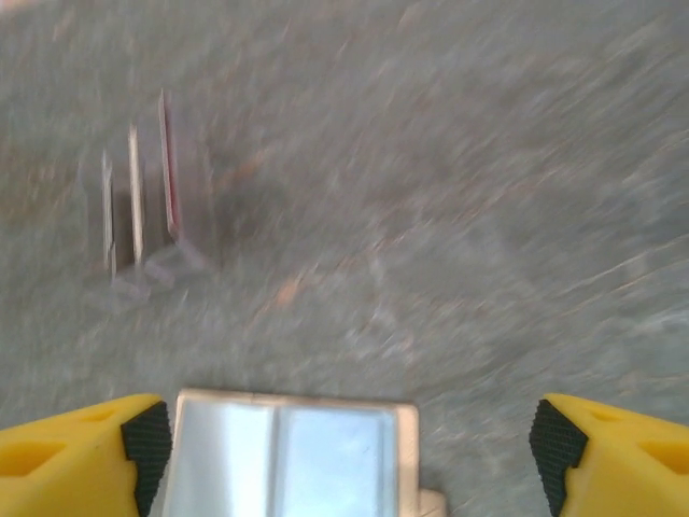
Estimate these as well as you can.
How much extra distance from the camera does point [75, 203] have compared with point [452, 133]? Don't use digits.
Ten centimetres
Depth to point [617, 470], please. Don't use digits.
Seven centimetres
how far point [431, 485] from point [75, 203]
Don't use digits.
Thirty-six centimetres
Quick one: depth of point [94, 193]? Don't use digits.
Thirty-six centimetres
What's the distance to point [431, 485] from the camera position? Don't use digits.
Twenty-two centimetres
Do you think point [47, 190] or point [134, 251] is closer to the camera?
Point [134, 251]
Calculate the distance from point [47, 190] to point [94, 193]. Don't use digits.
Six centimetres
